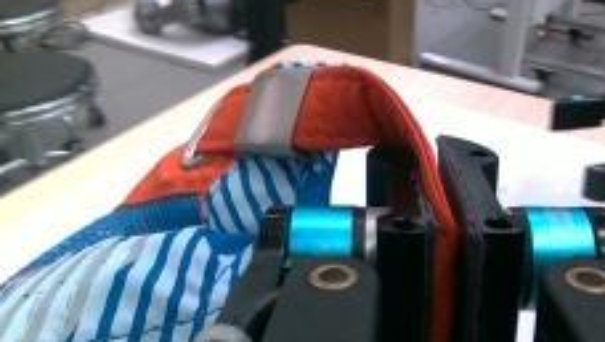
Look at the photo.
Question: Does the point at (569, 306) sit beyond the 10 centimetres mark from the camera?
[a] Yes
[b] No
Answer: [b] No

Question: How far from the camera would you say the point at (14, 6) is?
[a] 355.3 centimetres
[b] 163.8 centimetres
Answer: [b] 163.8 centimetres

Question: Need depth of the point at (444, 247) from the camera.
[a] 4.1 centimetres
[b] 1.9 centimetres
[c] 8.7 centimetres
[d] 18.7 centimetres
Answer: [c] 8.7 centimetres

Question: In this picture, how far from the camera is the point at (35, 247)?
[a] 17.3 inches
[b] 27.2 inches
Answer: [a] 17.3 inches

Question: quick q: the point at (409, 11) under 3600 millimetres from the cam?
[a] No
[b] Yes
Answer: [b] Yes

